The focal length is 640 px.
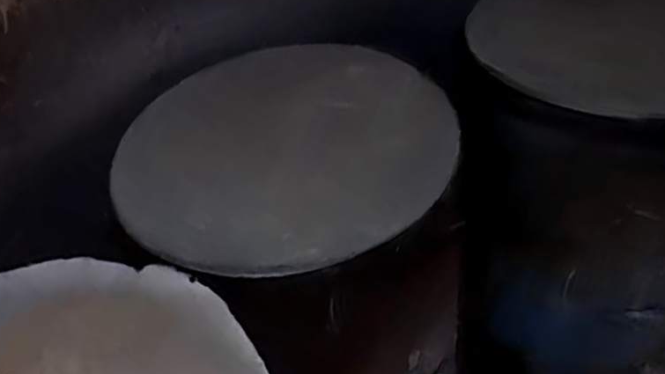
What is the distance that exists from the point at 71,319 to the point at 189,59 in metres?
0.54

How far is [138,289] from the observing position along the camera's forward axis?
0.54m

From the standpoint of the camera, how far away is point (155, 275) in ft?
1.77

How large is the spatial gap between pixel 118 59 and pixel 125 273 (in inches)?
16.70

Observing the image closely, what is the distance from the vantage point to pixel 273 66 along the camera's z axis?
79.6 centimetres

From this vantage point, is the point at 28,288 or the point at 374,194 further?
the point at 374,194

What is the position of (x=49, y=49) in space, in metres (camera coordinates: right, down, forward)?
(-0.348, -0.169, 0.773)

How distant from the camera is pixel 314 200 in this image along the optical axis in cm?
61.1

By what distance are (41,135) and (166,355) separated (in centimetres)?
43.0

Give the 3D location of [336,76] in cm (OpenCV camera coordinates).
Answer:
(0.5, -13.5, 77.4)

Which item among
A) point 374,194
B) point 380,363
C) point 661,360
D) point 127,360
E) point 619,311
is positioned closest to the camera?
point 127,360

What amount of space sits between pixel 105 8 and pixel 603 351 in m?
0.94

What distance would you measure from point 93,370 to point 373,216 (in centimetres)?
26.8

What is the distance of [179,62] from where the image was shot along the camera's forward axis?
0.96m

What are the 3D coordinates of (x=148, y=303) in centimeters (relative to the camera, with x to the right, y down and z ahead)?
(-15.3, 9.7, 52.8)

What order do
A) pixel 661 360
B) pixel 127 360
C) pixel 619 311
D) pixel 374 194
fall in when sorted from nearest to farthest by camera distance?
pixel 127 360, pixel 374 194, pixel 619 311, pixel 661 360

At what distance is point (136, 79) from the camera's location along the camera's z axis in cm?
90.4

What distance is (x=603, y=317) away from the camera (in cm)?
98.4

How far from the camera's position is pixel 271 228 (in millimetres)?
606

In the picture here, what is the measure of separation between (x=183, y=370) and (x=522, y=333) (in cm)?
74.5

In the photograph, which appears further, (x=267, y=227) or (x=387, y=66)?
(x=387, y=66)

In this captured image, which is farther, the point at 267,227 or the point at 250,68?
the point at 250,68

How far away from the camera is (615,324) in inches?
39.09
